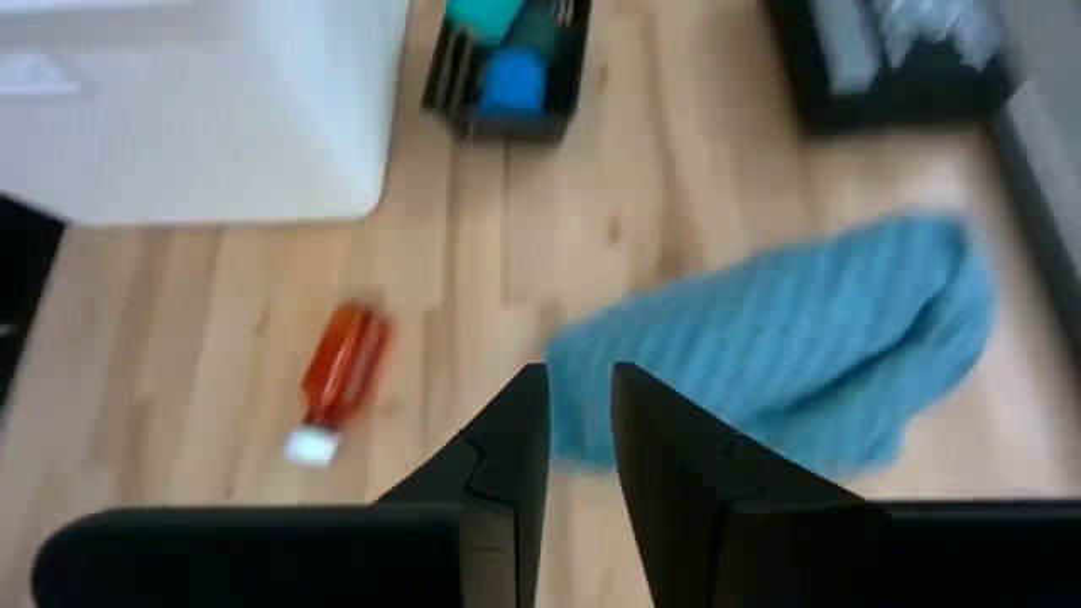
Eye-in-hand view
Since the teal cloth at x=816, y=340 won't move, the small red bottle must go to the right in the image to meet it.
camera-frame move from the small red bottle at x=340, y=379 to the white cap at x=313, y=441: 12 millimeters to the left, 37 millimeters down and 13 millimeters back
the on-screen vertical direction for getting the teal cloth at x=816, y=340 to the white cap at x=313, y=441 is down
